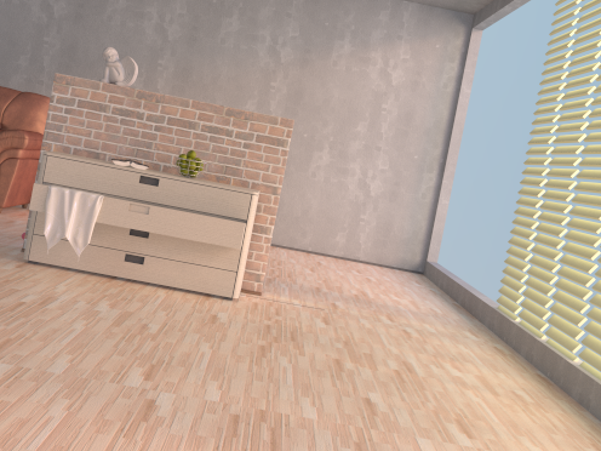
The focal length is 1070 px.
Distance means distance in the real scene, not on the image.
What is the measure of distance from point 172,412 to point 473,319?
4212 millimetres

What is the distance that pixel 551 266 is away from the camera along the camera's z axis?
5.77 metres

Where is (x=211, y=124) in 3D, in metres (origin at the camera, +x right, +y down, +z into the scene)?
(-0.52, -0.59, 6.31)

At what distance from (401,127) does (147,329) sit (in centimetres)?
575

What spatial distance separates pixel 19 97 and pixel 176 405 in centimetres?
610

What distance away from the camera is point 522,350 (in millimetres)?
5908

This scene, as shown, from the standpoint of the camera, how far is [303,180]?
9991 millimetres

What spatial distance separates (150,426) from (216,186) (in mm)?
2877

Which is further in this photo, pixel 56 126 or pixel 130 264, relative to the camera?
pixel 56 126

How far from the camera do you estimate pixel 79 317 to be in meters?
4.60

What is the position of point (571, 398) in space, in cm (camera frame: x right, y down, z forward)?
(123, 79, 487)

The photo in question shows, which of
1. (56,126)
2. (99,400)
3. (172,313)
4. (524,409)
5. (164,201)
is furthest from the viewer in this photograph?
(56,126)

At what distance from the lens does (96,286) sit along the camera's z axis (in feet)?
18.1

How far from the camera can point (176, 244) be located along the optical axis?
5.89 m

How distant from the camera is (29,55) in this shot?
988cm

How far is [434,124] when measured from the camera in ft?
32.7

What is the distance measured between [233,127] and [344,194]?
3.79m

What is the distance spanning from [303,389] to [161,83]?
20.9ft

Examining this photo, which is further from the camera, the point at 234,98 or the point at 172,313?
the point at 234,98

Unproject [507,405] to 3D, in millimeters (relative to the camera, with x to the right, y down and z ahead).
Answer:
(851, 741, 4413)

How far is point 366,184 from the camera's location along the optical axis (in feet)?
32.8

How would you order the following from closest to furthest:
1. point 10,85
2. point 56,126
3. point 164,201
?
1. point 164,201
2. point 56,126
3. point 10,85
